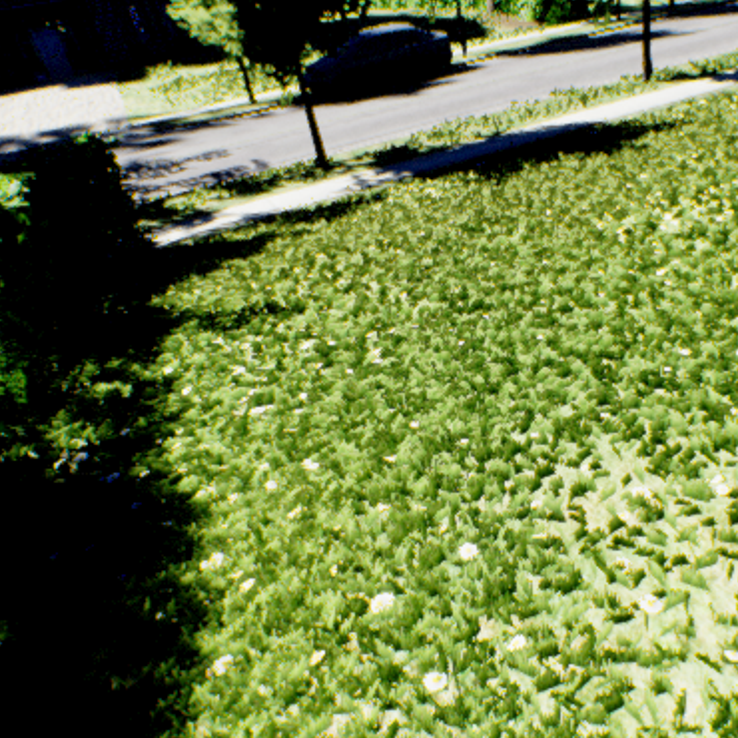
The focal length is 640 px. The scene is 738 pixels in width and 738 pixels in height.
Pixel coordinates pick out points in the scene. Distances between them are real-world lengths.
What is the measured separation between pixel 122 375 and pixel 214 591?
3154 millimetres

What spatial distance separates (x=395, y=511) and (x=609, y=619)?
118 cm

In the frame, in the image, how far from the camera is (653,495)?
269 centimetres

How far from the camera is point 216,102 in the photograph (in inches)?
988

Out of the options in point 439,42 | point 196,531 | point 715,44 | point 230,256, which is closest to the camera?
point 196,531

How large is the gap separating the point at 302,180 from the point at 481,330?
8927 millimetres

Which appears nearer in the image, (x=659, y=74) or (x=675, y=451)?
(x=675, y=451)

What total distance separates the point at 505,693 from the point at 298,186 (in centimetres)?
1132

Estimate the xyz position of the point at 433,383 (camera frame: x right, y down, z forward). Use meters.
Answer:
(0.43, 0.10, 4.09)

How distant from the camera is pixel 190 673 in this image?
8.49 ft

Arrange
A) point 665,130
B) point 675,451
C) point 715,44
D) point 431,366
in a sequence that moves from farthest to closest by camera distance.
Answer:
point 715,44, point 665,130, point 431,366, point 675,451

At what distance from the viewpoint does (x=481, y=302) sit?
201 inches

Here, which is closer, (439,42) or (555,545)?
(555,545)

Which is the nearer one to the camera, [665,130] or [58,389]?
[58,389]

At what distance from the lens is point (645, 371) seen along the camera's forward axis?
138 inches

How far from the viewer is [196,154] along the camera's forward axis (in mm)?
17342

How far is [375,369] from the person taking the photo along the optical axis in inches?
177

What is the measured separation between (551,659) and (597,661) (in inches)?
6.6

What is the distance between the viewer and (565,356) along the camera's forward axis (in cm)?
395

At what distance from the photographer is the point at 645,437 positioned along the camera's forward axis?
295 cm

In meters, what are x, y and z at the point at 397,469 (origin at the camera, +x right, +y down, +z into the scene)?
(0.17, 0.52, 3.33)

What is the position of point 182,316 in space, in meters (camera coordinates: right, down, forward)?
(-1.86, -0.54, 6.99)

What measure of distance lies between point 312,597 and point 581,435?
153 centimetres
